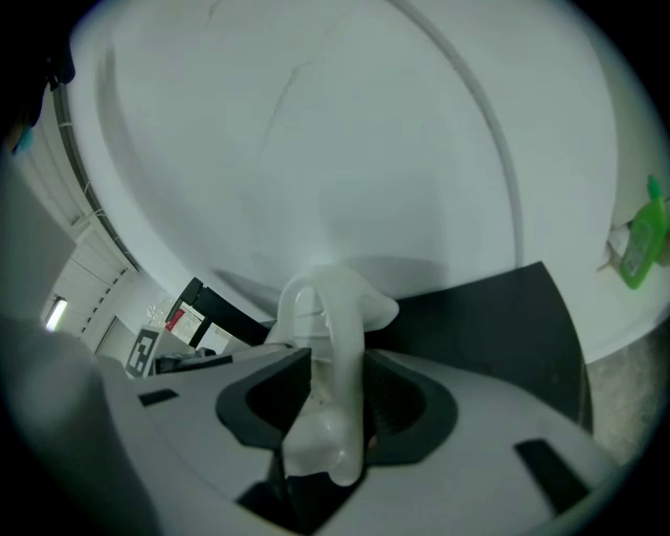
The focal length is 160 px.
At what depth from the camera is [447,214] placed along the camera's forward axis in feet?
0.246

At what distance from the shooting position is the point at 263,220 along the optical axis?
0.124 metres

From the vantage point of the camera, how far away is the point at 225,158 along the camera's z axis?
8.9cm

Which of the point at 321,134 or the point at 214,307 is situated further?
the point at 214,307

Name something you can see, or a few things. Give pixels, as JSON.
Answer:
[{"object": "green bottle", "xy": [644, 246]}]

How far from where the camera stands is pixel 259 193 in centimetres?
10.5

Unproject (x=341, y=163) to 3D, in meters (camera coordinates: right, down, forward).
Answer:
(0.003, -0.056, 0.076)

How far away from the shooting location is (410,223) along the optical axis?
87 mm

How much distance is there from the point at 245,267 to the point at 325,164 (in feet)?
0.567

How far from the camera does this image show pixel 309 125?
64mm

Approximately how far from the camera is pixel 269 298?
0.793 ft

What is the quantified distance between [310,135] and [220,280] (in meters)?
0.309

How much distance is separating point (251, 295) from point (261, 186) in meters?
0.217

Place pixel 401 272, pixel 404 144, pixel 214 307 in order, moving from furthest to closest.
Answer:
pixel 214 307 → pixel 401 272 → pixel 404 144

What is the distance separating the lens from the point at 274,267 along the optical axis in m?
0.170

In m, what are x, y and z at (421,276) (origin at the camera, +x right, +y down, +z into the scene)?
(0.066, 0.006, 0.112)

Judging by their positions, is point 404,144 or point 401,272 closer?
point 404,144

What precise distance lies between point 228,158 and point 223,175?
0.058 feet
